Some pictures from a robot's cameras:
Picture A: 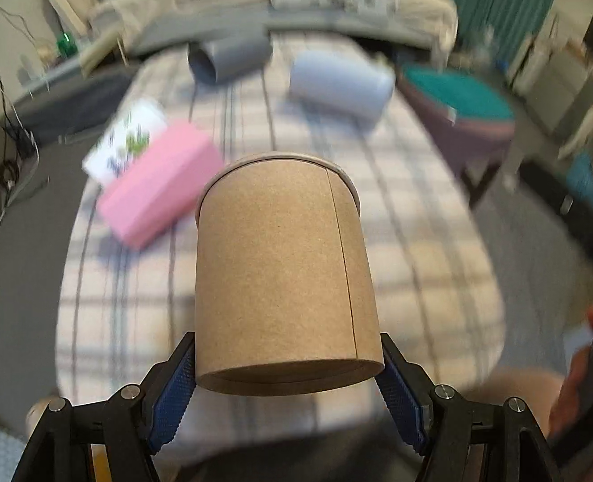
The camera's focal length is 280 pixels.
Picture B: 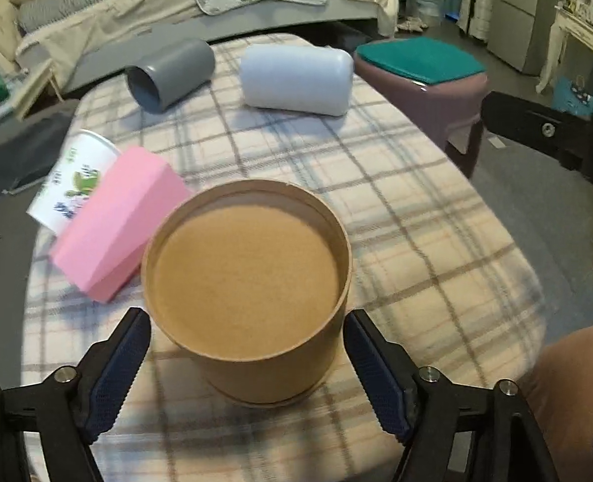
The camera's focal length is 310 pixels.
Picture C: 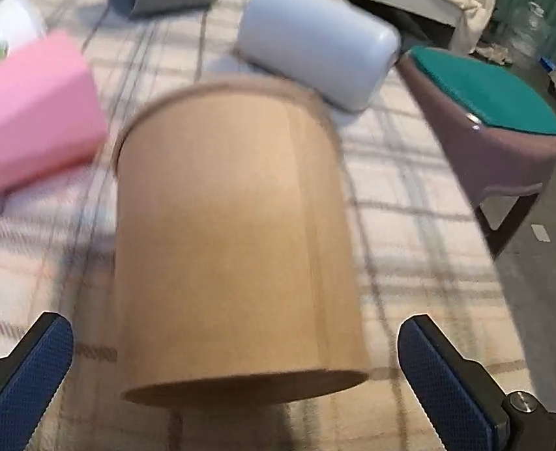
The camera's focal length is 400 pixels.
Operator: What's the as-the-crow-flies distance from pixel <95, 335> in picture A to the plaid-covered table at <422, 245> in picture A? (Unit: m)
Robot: Straight-line distance, pixel <95, 335> in picture A to the plaid-covered table at <422, 245> in picture A: 0.274m.
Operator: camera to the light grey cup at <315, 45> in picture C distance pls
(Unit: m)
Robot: The light grey cup at <315, 45> in picture C is at a depth of 0.249m.
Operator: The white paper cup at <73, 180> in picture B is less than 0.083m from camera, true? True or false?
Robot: false
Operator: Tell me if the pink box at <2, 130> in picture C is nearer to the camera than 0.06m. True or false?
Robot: false
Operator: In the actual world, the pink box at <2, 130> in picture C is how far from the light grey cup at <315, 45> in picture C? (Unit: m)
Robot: The real-world distance between the pink box at <2, 130> in picture C and the light grey cup at <315, 45> in picture C is approximately 0.198m.
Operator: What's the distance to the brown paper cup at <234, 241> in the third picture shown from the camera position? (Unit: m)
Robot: The brown paper cup at <234, 241> in the third picture shown appears at a camera distance of 0.097m.
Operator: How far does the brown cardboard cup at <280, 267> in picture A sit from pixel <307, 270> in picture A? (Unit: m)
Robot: The straight-line distance between pixel <307, 270> in picture A and the brown cardboard cup at <280, 267> in picture A is 0.008m.
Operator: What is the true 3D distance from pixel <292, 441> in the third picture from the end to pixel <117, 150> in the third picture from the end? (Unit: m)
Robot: Measured point to point, pixel <292, 441> in the third picture from the end and pixel <117, 150> in the third picture from the end are 0.255m apart.
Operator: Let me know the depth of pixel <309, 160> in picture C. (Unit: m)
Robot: Pixel <309, 160> in picture C appears at a camera distance of 0.117m.
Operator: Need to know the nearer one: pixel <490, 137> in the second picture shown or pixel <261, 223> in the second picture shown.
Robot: When pixel <490, 137> in the second picture shown and pixel <261, 223> in the second picture shown are compared by distance to the camera, the closer is pixel <261, 223> in the second picture shown.
